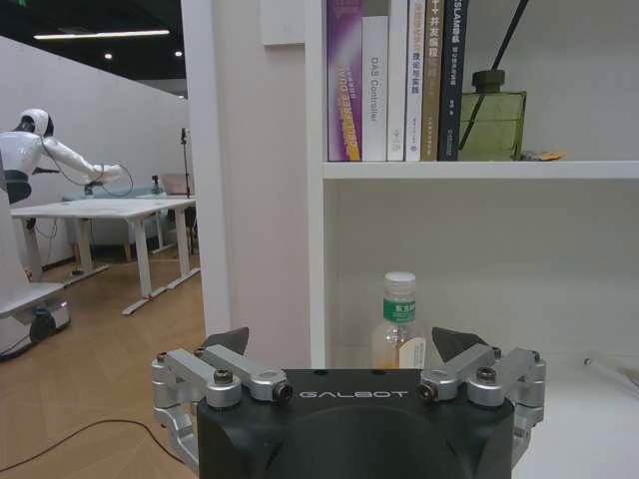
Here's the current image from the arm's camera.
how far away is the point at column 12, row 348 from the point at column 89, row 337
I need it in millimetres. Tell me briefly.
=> Close to 389 mm.
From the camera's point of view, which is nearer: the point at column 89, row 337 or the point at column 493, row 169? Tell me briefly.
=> I'd say the point at column 493, row 169.
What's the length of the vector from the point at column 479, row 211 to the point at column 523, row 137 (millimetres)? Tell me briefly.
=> Estimated: 136 mm.
